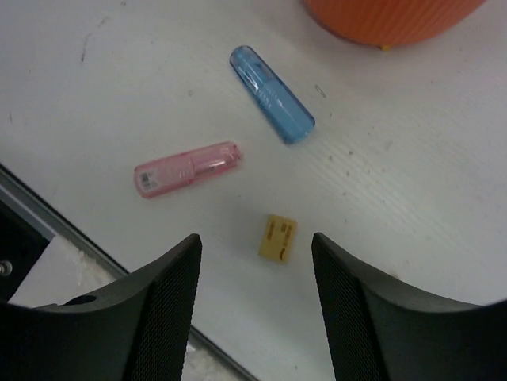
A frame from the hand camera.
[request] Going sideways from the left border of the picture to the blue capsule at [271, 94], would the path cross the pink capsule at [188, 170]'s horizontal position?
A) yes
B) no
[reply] A
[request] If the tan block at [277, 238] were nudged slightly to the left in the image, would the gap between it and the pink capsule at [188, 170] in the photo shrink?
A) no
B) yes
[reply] B
